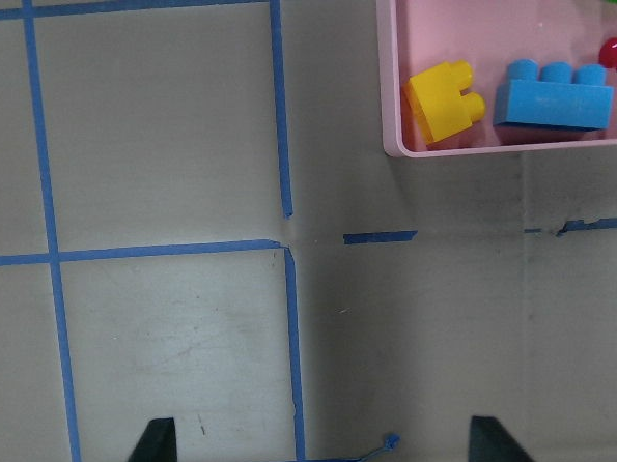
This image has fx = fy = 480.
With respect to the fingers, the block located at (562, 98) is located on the right.
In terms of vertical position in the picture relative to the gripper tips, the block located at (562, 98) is further up.
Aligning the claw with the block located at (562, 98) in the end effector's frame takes 23.4 cm to the right and 16.3 cm up.
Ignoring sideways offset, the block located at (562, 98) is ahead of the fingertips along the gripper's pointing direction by 29.7 cm.
